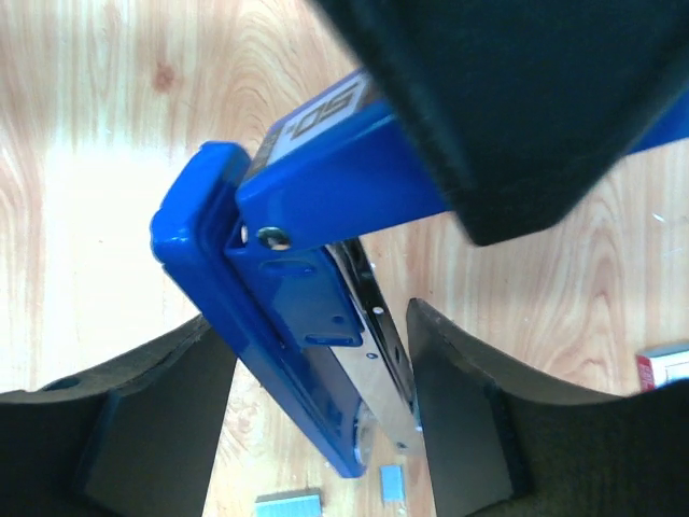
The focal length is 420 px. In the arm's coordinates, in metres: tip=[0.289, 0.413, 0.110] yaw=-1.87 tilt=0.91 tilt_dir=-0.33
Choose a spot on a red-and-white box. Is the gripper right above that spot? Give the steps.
Red-and-white box: pixel (661, 365)
Where the gripper would land: (323, 310)
Error right in the picture ≈ 0.193 m
Error up in the picture ≈ -0.039 m
Picture right, in the arm's axes = (cos(yaw), sin(yaw)) = (cos(-1.87), sin(-1.87)) = (-0.295, -0.956)
Picture up, in the arm's axes = (-sin(yaw), cos(yaw)) = (0.956, -0.295)
Move = error right × picture right + error up × picture up = 0.193 × (-0.295, -0.956) + (-0.039) × (0.956, -0.295) = (-0.094, -0.173) m
Target = tip + move = (0.289, 0.413) + (-0.094, -0.173) = (0.195, 0.240) m
Length of the move = √((-0.094)² + (-0.173)²) = 0.197 m
Lined up (within 0.02 m)? 0.197 ≥ 0.02, so no
